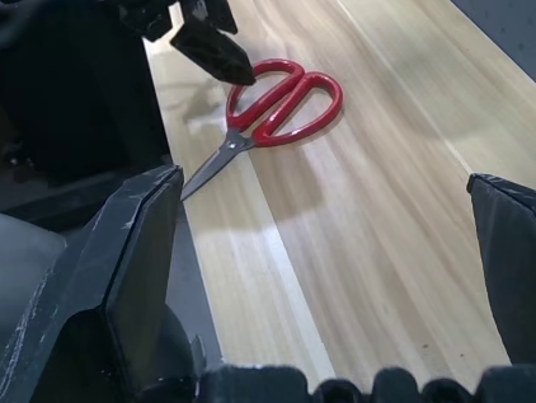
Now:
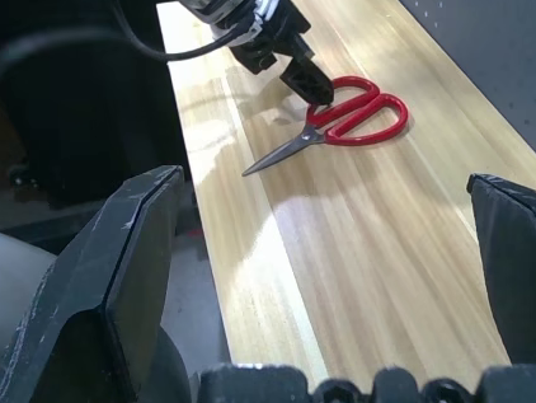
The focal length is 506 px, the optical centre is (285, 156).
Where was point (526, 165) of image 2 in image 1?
[522, 93]
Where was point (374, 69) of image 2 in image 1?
[355, 6]
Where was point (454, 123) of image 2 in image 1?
[442, 55]
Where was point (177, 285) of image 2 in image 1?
[181, 252]
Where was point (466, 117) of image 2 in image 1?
[456, 47]
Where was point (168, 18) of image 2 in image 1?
out of view
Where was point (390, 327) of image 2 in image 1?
[380, 270]
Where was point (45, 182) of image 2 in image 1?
[40, 160]
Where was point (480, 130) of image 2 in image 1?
[471, 59]
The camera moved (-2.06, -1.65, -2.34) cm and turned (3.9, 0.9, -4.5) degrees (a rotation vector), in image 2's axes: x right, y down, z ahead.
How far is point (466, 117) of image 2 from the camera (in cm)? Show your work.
Match in image 1: (456, 47)
Lens distortion: small
Without the rotation = (456, 47) rotated by (-3.9, -0.9, 4.5) degrees = (452, 96)
Shift in y = 96 − 117 = -21 px
Pixels from centre = 96 − 156 = -60 px
Depth = (focal length × move down − pixels from centre × move ahead) ÷ shift = (506 × (-1.65) − (-60) × (-2.34)) ÷ (-21) = (-834.9 − 140.4) ÷ (-21) = -975.3 ÷ (-21) = 46.4 cm
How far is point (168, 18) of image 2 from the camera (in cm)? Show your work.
Match in image 1: out of view, so can't triangulate
Estimated depth ≈ 58.0 cm
